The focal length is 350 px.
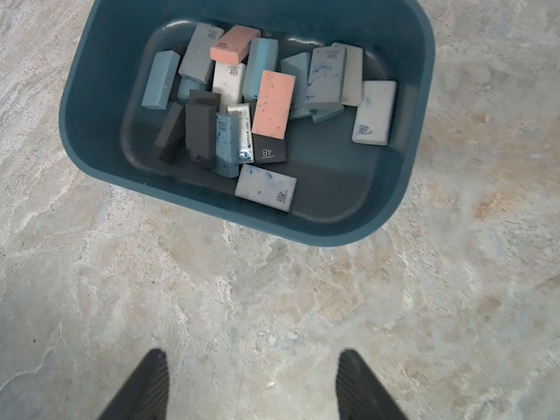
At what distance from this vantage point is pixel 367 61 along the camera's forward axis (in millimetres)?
273

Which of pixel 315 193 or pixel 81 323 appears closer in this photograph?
pixel 315 193

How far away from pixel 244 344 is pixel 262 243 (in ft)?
0.232

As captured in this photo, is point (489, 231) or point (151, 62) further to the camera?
point (151, 62)

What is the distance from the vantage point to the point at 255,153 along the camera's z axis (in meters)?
0.271

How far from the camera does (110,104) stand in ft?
0.915

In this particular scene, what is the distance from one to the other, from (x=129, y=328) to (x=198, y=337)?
60 mm

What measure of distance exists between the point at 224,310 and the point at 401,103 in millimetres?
196

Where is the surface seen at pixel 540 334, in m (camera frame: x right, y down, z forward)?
(0.169, 0.074, 0.251)

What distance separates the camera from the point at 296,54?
0.282 m

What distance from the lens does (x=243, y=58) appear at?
266 millimetres

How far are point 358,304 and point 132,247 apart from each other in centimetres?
18.5

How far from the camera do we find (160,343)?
284 mm

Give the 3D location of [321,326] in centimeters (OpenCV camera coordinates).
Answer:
(2.9, 7.8, 26.9)

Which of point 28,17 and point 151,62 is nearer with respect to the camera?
point 151,62

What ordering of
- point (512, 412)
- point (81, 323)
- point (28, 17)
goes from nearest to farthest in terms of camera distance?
point (512, 412)
point (81, 323)
point (28, 17)

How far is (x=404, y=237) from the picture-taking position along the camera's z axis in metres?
0.266

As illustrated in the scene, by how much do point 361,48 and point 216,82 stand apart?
0.382 feet

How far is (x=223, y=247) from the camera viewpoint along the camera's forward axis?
0.930 ft

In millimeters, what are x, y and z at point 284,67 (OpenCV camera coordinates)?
(2, -105, 268)

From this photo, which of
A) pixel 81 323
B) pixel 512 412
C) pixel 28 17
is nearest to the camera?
pixel 512 412

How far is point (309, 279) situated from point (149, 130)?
0.178 meters

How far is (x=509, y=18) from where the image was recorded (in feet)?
0.874
